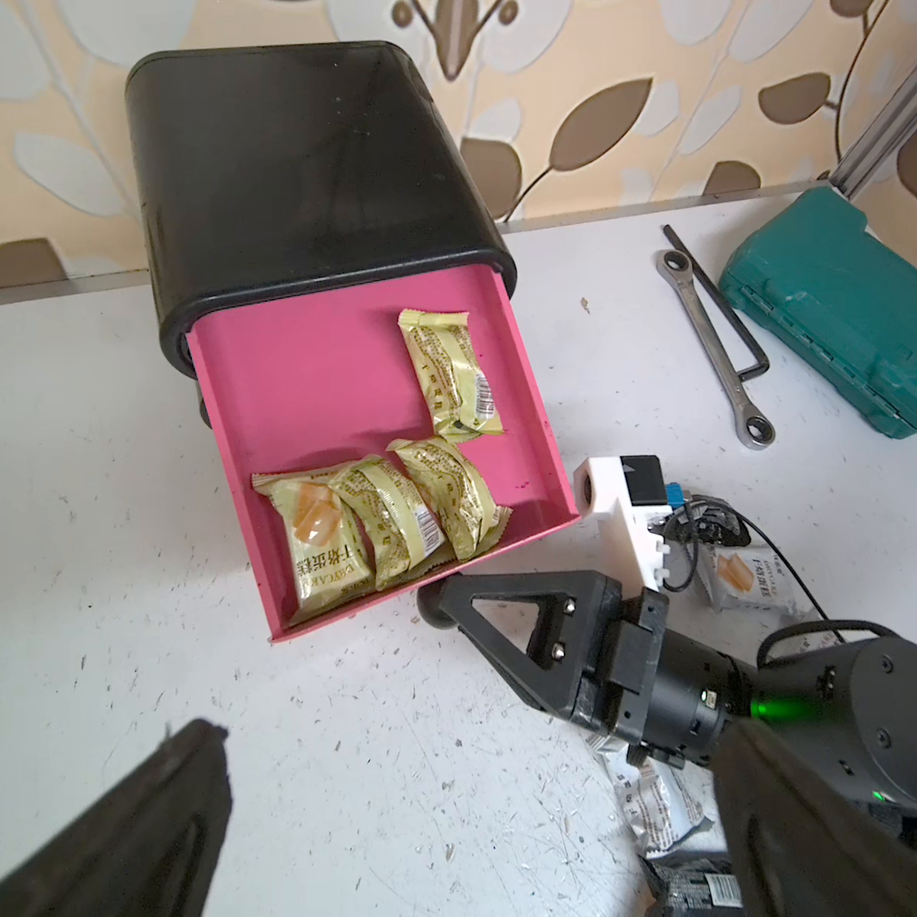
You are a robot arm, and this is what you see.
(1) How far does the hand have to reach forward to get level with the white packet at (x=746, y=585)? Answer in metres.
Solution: approx. 0.251 metres
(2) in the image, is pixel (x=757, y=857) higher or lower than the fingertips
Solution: lower
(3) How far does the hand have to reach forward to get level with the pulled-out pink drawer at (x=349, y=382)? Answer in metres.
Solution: approx. 0.228 metres
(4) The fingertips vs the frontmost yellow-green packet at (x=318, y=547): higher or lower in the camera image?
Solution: lower
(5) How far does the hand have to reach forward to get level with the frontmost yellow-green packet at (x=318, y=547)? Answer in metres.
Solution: approx. 0.155 metres
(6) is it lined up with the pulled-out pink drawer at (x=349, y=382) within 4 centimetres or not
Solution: no
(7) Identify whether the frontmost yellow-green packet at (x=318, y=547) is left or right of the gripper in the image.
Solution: left
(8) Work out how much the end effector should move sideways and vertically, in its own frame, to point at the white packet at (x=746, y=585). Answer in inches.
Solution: right: 8.3 inches / down: 7.0 inches
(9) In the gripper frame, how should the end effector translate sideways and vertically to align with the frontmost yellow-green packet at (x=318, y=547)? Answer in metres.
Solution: left: 0.082 metres / down: 0.072 metres
